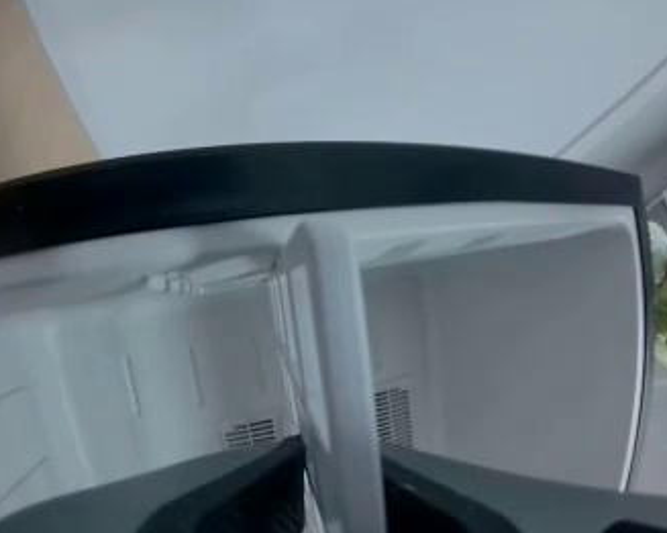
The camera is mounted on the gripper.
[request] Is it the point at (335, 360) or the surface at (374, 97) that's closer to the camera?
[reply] point at (335, 360)
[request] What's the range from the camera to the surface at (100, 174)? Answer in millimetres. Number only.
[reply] 61
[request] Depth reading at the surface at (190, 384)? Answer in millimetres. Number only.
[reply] 219
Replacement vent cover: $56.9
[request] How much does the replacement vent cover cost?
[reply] $56.9
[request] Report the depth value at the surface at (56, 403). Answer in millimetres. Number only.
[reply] 169
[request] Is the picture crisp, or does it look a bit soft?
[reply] A bit soft
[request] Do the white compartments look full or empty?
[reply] The parts of the white compartments that can be seen look empty.
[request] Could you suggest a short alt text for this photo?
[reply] White vented compartments seen past a gripper
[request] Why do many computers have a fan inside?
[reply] A fan moves air past the hot parts to keep them from overheating.
